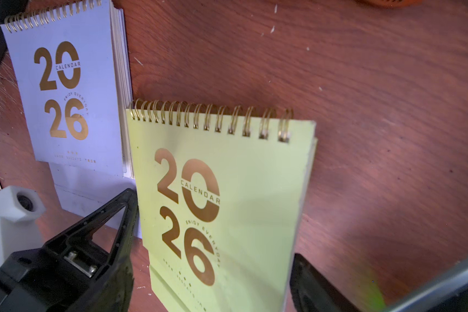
1. how far is the hand from the lime green calendar @ (223, 164) at the finger tips
(Unit: cm) Digits only.
5.0
